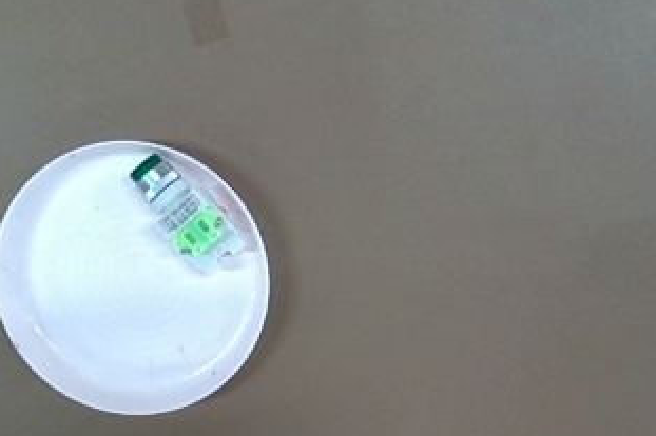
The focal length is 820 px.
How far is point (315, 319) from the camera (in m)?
0.556
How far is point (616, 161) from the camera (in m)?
0.531
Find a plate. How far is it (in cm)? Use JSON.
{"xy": [131, 331], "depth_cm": 56.1}
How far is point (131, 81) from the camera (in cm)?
53.3
